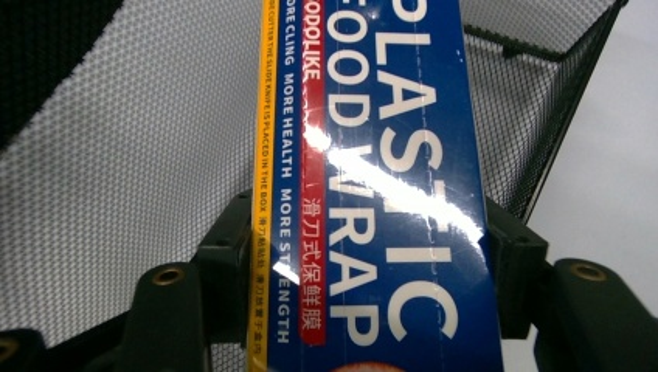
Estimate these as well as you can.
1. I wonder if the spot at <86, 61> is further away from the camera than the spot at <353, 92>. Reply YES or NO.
YES
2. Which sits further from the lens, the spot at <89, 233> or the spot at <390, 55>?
spot at <89, 233>
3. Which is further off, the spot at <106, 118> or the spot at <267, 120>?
spot at <106, 118>
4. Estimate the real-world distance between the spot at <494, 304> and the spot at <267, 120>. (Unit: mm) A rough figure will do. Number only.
66
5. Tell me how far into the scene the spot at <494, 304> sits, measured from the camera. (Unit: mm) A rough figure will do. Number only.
71
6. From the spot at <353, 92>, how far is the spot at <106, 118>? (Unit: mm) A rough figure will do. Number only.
275
